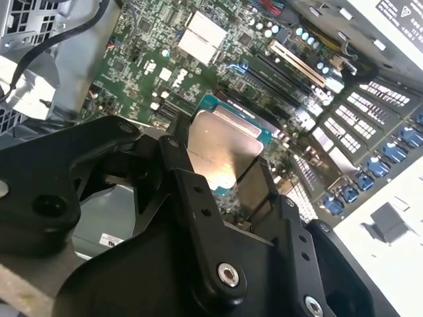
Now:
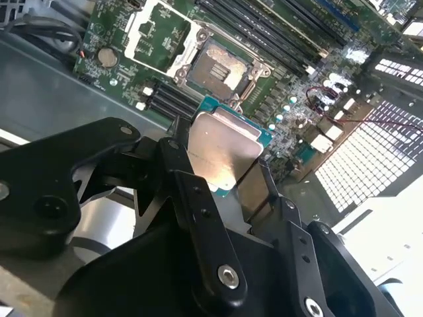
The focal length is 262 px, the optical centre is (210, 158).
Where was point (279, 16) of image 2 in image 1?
hidden
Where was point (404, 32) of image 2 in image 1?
[313, 133]
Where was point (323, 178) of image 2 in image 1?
hidden
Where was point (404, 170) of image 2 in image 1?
hidden
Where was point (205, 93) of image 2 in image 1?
hidden
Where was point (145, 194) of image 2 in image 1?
on the gripper
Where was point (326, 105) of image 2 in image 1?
hidden
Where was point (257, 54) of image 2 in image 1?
hidden
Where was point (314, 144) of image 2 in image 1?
hidden
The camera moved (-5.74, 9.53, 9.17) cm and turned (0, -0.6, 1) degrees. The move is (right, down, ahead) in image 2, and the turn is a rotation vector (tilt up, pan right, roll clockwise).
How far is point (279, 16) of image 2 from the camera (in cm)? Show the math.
In image 1: hidden, so can't triangulate
Depth ≈ 27.0 cm
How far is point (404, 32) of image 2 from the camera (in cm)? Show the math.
In image 1: (313, 133)
Lens distortion: small
Corrected for the turn = (313, 133) rotated by (0, 0.6, -1) degrees = (316, 131)
Shift in y = 131 - 32 = 99 px
Pixels from centre = 131 - 158 = -27 px
Depth = (focal length * move down - pixels from centre * move ahead) / shift = (262 * 9.53 - (-27) * 9.17) / 99 = (2496.86 - (-247.59)) / 99 = 2744.45 / 99 = 27.7 cm
